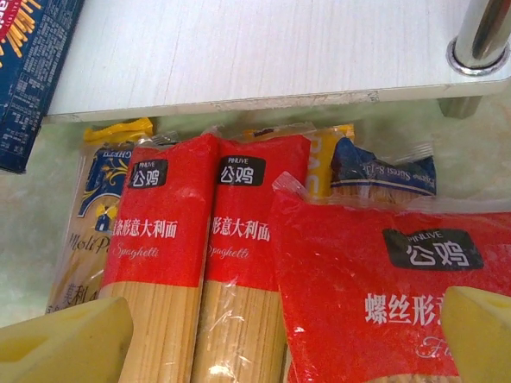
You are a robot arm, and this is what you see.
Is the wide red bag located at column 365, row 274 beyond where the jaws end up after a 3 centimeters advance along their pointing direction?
Yes
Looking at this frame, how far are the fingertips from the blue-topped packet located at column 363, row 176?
0.137 meters
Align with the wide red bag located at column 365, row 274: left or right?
Right
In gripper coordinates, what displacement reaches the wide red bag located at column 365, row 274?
Right: 0.040 meters, down: 0.039 meters, forward: 0.058 meters
